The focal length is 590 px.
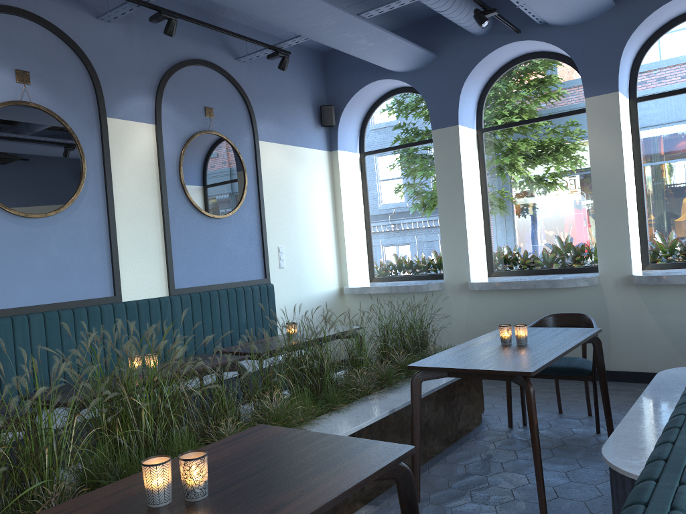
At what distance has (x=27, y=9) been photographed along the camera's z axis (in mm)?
4420

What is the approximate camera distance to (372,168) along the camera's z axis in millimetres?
7622

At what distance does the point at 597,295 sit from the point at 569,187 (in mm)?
1244

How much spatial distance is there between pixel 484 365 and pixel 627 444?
2.48 ft

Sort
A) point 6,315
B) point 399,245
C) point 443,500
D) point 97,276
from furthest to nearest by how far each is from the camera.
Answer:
point 399,245 > point 97,276 > point 6,315 > point 443,500

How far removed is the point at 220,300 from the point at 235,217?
882 mm

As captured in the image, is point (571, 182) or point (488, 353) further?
point (571, 182)

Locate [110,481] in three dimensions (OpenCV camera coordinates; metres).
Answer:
(-0.90, 0.87, 2.30)

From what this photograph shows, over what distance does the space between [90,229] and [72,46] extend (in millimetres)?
1445

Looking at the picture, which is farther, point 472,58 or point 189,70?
point 472,58

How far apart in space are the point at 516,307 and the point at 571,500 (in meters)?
3.11

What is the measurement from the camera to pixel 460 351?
11.8ft

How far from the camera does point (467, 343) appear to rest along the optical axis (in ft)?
12.7

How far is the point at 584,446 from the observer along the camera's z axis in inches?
154

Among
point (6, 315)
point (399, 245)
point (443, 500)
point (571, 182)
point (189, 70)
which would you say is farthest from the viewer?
point (399, 245)

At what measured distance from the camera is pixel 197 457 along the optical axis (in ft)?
5.55

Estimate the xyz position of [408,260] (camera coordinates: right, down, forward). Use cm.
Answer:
(81, 4, 739)

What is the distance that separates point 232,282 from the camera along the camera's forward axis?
591 centimetres

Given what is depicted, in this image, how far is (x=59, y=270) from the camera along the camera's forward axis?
450 cm

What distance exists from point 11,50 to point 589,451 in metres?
4.87

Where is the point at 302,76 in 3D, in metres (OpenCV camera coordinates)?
(-0.48, -2.13, 7.02)

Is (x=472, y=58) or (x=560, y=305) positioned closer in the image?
(x=560, y=305)

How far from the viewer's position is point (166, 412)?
263cm
